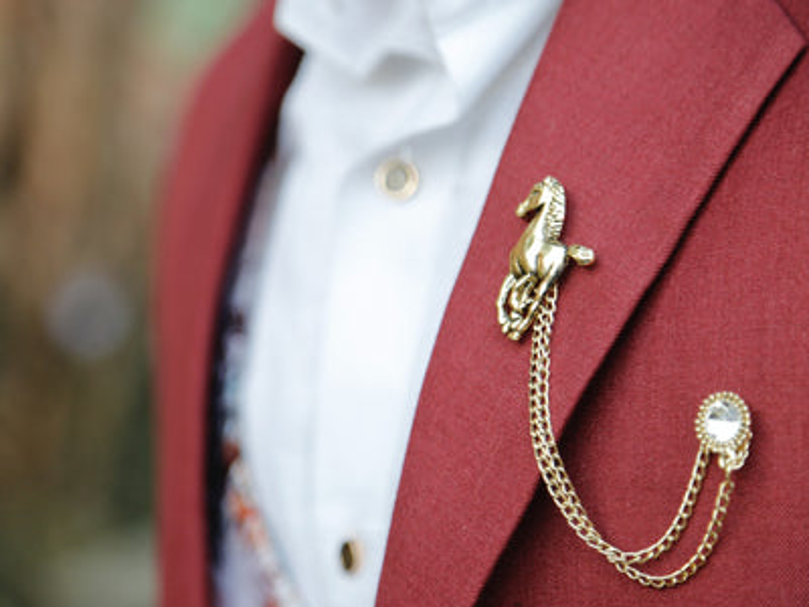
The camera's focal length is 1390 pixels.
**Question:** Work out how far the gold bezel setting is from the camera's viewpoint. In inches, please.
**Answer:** 14.6 inches

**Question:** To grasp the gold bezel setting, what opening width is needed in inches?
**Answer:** 0.6 inches

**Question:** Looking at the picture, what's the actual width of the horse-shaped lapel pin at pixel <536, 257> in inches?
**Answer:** 0.9 inches

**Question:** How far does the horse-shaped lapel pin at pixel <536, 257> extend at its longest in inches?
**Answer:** 1.8 inches

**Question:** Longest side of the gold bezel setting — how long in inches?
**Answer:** 0.8 inches

